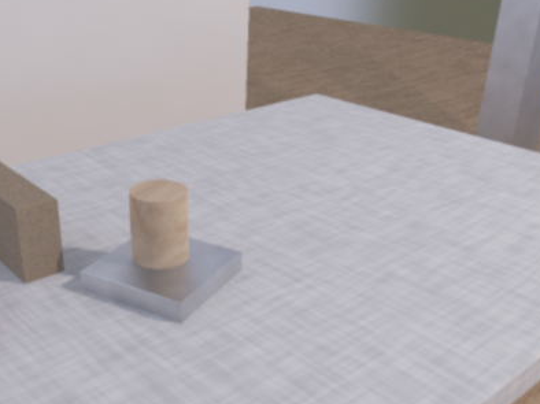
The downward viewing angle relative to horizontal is 23 deg.
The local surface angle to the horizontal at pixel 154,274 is 2 deg.
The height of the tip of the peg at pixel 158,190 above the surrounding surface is 5.8 cm.
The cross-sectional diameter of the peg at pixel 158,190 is 4.7 cm.
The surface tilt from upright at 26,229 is 0 deg.
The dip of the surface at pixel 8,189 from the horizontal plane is 0 deg.
